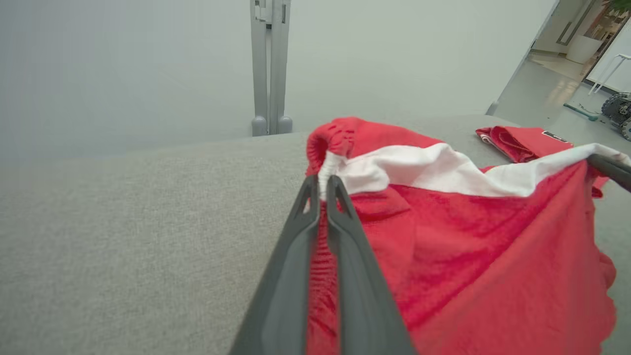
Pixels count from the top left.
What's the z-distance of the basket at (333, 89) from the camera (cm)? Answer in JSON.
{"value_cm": null}
i need the depth for the pale wall at (123, 64)
(in cm) Answer in JSON.
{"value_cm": 46.2}
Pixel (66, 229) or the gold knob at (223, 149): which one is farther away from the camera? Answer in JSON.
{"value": null}
What is the Euclidean distance between pixel (203, 136) and pixel (107, 81) (cm)? Answer in JSON.
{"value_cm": 22.1}
Not the pixel distance, the real one: how far is pixel (104, 100) from pixel (546, 145) (cm)? Answer in JSON.
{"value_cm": 83.6}
